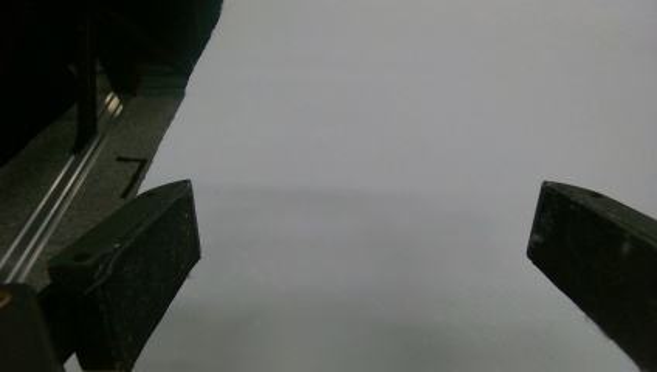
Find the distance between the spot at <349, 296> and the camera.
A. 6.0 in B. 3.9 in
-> A
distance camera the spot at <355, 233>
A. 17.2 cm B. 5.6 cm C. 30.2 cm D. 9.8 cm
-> A
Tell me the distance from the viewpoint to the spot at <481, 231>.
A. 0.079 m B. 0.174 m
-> B
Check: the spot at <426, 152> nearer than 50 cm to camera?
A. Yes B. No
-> A
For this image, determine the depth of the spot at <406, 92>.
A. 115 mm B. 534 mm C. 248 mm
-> C
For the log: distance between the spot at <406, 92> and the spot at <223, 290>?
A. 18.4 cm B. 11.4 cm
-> A
